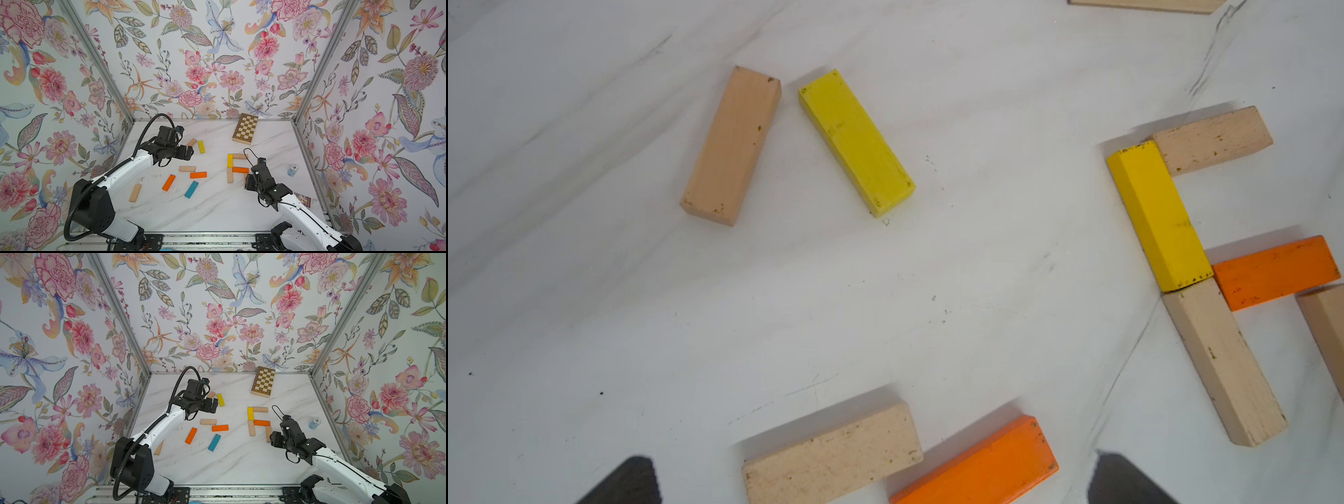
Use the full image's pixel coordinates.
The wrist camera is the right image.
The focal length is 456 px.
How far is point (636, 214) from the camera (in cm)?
26.3
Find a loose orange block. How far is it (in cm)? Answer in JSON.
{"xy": [975, 487], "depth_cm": 23.6}
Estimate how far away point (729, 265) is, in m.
0.26
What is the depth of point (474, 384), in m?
0.23
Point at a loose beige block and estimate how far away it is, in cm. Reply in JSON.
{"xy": [830, 467], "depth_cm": 23.0}
